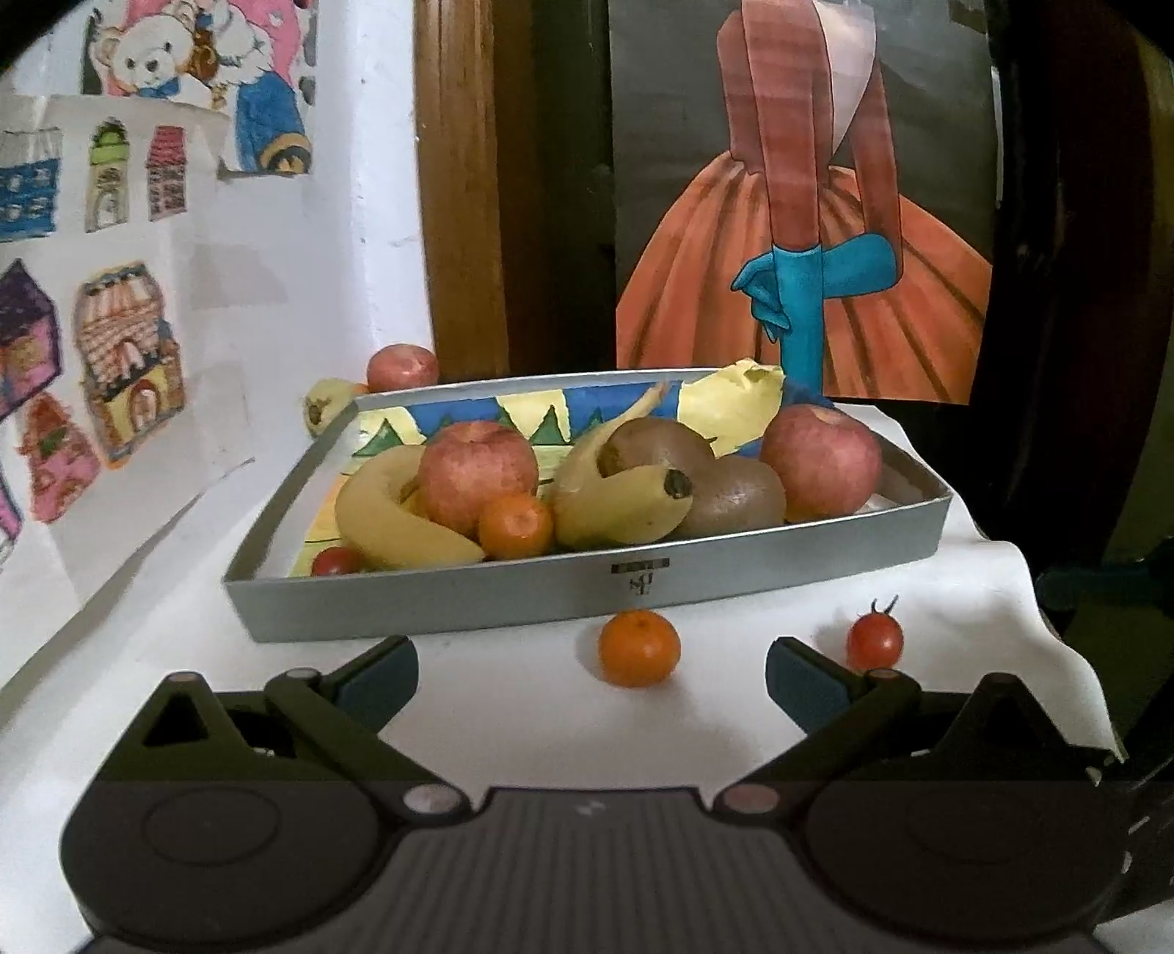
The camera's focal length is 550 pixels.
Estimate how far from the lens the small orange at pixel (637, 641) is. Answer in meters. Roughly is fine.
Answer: Around 0.19m.
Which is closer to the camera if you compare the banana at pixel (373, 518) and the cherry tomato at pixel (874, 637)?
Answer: The cherry tomato, I think.
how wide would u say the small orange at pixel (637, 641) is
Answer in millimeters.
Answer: Just about 30mm.
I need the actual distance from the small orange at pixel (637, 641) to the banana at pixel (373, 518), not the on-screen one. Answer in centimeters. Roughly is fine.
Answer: Looks like 15cm.
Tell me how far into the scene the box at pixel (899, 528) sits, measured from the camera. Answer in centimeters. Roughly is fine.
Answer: The camera is 23cm from the box at pixel (899, 528).
